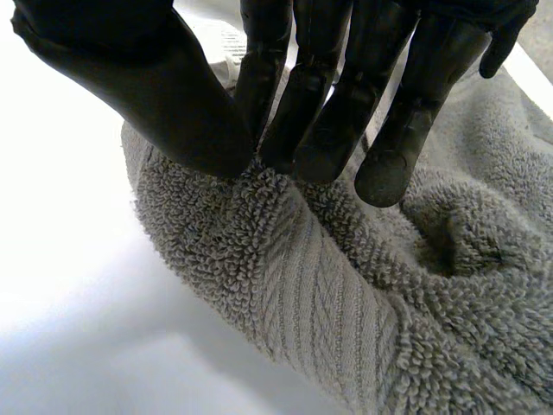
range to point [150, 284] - 10.2 inches
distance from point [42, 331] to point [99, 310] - 1.4 inches
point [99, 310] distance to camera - 9.6 inches
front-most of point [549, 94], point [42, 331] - point [42, 331]
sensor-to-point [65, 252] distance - 10.0 inches
